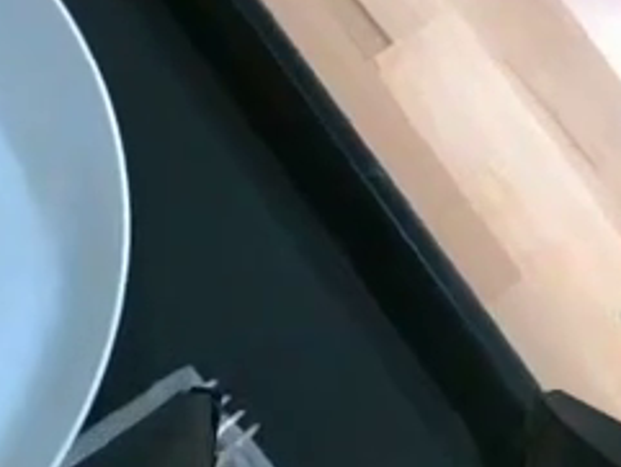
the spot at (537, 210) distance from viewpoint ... 30.6 cm
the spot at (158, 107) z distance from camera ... 28.3 cm
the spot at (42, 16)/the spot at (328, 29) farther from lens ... the spot at (328, 29)
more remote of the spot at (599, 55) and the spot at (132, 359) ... the spot at (599, 55)
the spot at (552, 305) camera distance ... 29.6 cm
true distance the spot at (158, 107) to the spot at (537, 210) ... 13.9 cm
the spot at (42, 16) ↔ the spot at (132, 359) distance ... 10.6 cm
